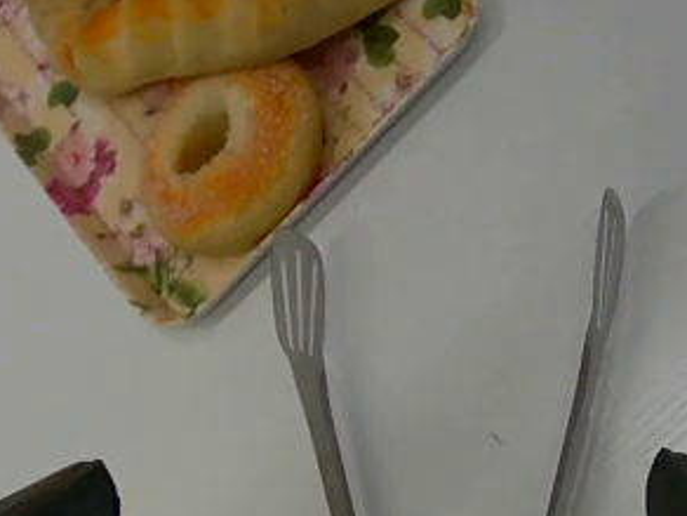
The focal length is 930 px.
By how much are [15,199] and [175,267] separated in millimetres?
117

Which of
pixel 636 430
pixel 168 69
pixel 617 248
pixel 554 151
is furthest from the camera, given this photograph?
pixel 168 69

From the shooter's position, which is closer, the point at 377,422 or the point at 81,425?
the point at 377,422

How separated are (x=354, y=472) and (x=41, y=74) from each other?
287mm

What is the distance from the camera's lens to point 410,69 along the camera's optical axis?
16.85 inches

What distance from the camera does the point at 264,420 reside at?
40.5 centimetres

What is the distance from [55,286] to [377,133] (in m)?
0.184

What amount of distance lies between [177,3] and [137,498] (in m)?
0.215

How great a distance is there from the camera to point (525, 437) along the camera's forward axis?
35.6cm

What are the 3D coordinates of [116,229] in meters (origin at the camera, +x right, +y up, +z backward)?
(-0.111, 0.013, -0.471)

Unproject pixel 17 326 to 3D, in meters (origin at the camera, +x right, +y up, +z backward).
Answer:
(-0.164, -0.035, -0.480)

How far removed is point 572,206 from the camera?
37.9 cm

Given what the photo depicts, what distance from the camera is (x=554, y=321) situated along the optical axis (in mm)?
366

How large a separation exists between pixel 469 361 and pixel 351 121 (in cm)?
12.6

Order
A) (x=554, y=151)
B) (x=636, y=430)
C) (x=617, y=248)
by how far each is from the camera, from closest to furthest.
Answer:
(x=636, y=430) → (x=617, y=248) → (x=554, y=151)

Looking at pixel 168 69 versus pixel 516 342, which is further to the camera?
pixel 168 69

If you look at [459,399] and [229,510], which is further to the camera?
[229,510]

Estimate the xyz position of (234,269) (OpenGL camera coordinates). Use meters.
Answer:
(-0.049, -0.006, -0.430)

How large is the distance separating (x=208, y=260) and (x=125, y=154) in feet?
0.265

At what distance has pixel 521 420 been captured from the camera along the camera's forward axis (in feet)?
1.177

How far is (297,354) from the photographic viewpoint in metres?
0.408

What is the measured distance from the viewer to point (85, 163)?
1.614 feet

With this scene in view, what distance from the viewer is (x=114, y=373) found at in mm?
446
